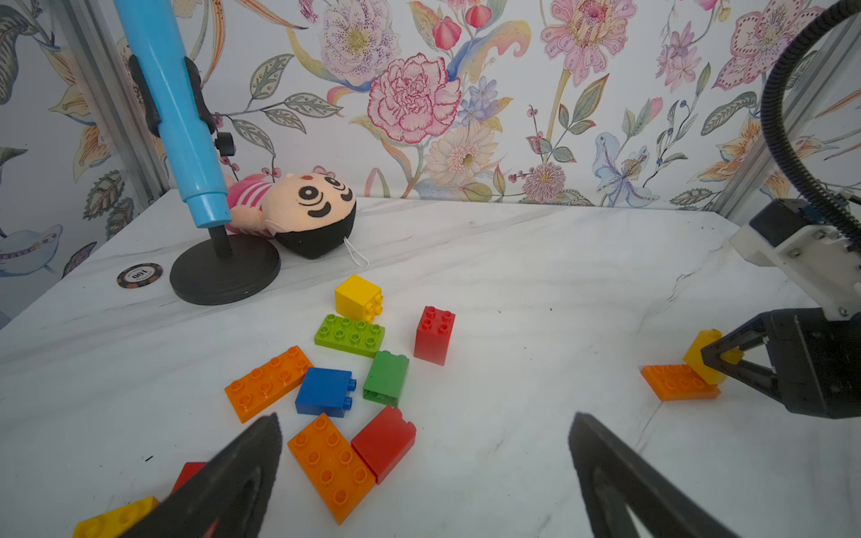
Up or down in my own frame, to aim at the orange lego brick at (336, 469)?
Looks like down.
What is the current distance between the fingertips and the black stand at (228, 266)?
34.1 cm in a straight line.
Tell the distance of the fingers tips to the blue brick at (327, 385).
About 18.1 cm.
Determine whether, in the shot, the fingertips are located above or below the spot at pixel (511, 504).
In the shot, the fingertips are above the spot at pixel (511, 504).
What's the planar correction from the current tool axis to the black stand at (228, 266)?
Go 22.6 cm left and 7.2 cm down.
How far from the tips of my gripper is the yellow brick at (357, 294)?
The yellow brick at (357, 294) is 23.0 cm away.
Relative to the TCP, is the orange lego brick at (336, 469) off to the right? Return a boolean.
false
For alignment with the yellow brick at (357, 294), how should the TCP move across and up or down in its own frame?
You'd move 7.2 cm left and 8.1 cm down.
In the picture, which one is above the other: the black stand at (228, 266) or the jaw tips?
In the picture, the black stand at (228, 266) is above the jaw tips.
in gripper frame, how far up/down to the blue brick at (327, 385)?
Move 11.1 cm down.
